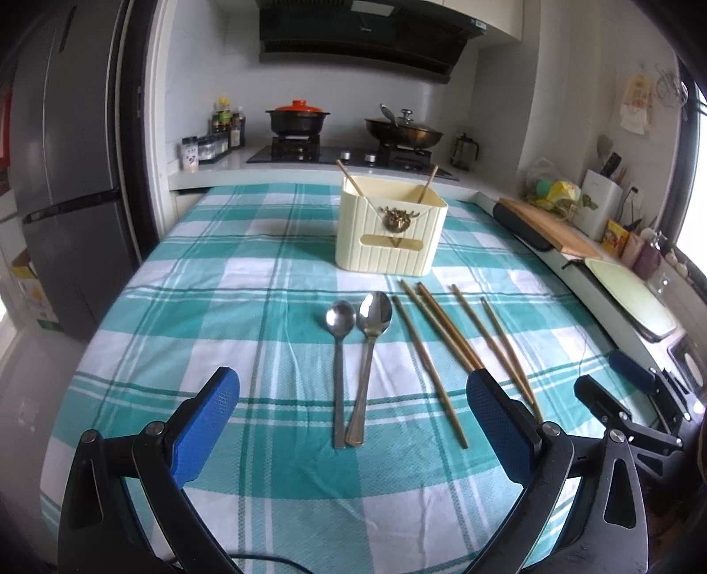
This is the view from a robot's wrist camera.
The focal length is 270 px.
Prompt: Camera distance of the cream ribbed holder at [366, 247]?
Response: 0.409 m

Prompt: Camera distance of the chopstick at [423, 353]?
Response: 0.308 m

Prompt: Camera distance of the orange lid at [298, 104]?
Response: 0.836 m

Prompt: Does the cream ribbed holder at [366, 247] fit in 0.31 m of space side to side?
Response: yes

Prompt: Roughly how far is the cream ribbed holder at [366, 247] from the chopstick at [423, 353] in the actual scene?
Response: 0.183 m

